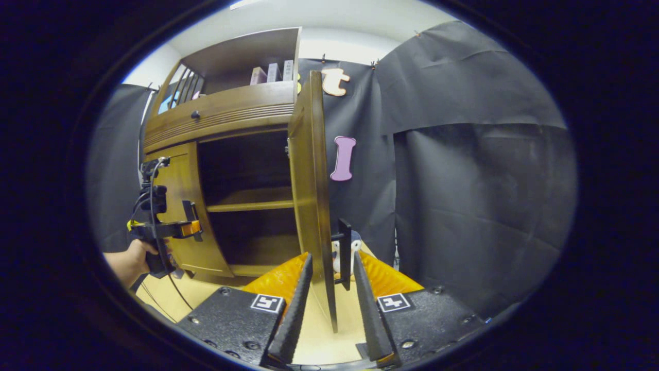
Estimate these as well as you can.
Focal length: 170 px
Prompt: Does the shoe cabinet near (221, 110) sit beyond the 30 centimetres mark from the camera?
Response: no

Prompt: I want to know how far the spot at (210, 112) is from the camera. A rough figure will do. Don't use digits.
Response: seventeen centimetres

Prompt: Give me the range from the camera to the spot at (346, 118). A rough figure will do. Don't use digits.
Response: sixty-six centimetres

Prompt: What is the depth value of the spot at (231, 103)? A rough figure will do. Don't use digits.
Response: eighteen centimetres

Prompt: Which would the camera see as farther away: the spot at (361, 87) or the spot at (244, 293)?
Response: the spot at (361, 87)

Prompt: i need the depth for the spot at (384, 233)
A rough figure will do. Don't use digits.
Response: sixty-two centimetres

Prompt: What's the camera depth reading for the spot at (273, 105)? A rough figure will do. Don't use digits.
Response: twenty centimetres

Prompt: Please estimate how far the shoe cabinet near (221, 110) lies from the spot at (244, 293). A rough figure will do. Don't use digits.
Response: twenty-five centimetres

